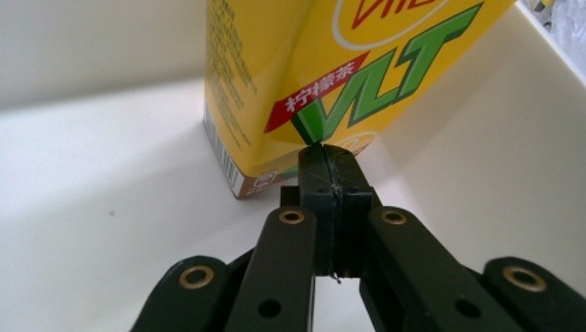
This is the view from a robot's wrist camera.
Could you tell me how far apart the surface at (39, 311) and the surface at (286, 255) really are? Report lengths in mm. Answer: About 93 millimeters, straight-line.
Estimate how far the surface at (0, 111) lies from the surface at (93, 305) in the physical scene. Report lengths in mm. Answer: Best guess: 80 millimeters.
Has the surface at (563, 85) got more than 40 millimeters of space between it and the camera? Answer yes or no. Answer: yes
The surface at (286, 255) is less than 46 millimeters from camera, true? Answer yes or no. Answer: no
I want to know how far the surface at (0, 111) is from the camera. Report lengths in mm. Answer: About 112 millimeters.
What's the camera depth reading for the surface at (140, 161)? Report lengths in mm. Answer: Around 124 millimeters.
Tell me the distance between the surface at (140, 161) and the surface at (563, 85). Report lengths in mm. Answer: Roughly 148 millimeters.
